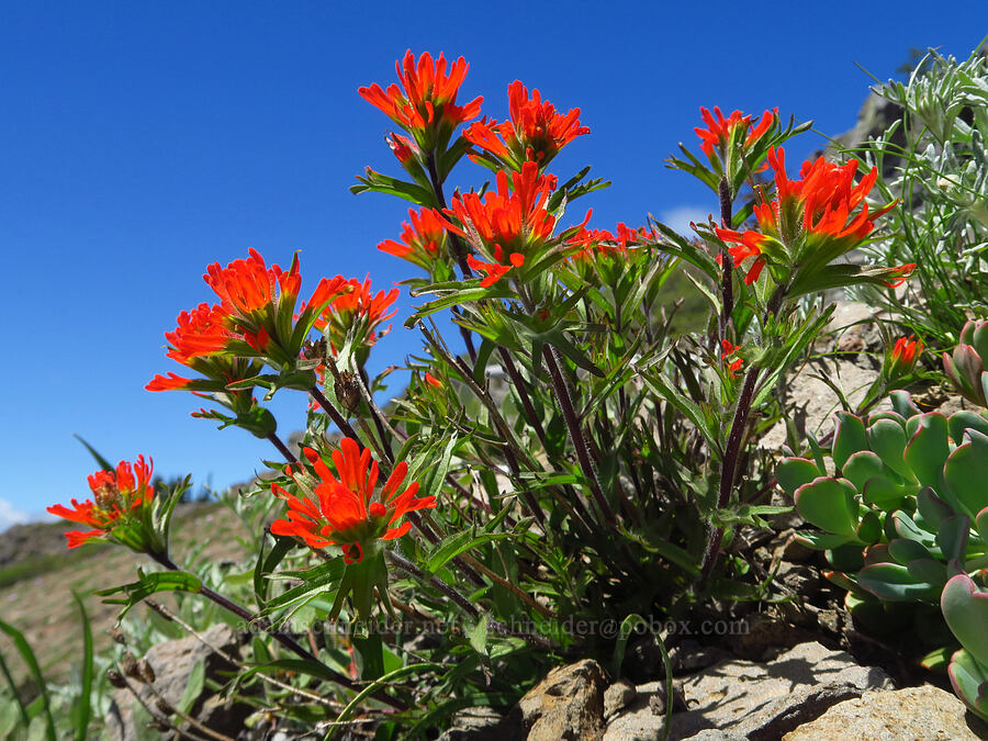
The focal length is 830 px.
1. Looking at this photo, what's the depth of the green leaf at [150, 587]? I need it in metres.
~0.283 m
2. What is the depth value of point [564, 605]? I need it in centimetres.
~30.7 cm
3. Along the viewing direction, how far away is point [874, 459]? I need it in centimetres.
~25.3 cm
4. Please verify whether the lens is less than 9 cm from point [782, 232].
nope
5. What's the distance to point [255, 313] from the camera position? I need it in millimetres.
~244 mm
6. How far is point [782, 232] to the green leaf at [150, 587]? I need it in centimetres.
~23.1 cm
